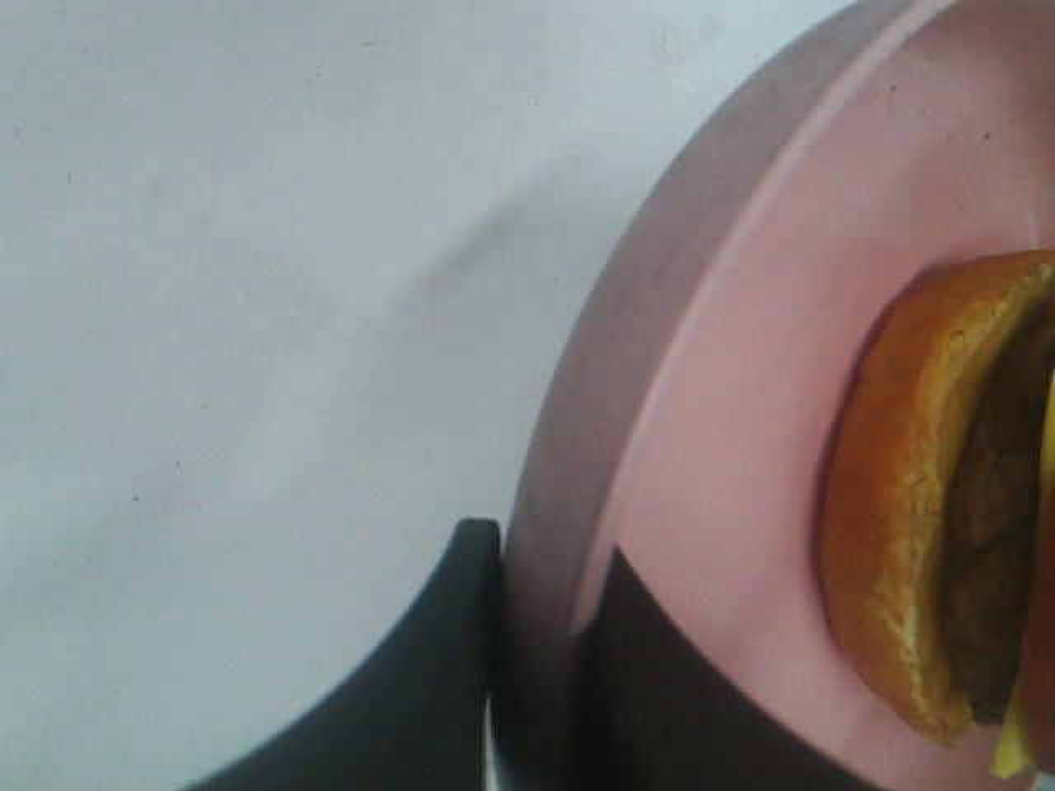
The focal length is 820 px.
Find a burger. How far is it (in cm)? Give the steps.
Pixel: (930, 511)
Edges: (918, 731), (954, 266)
Span in pixels = √((954 − 918)² + (731 − 266)²) = 466 px
True span ≈ 8.3 cm
Distance from the camera = focal length × true span ÷ span in pixels = 820 × 8.3 ÷ 466 = 14.6 cm
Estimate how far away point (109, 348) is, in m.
0.198
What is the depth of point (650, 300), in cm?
8.5
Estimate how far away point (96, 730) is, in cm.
20.4
